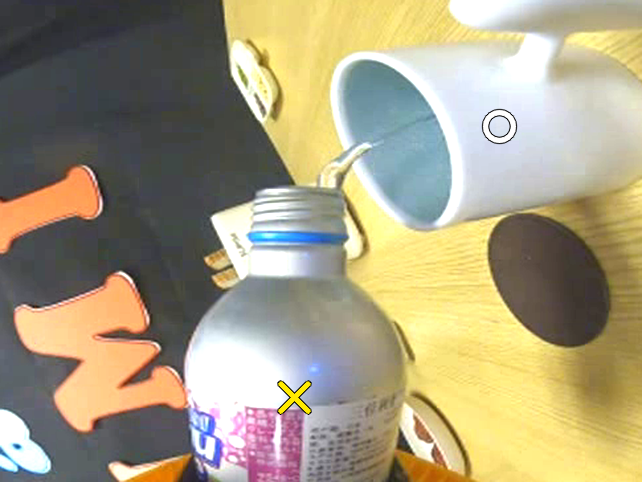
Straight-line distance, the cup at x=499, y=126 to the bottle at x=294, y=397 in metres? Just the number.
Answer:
0.104
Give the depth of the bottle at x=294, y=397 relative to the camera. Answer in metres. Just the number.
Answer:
0.094
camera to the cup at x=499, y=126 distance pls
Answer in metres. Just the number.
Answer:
0.119
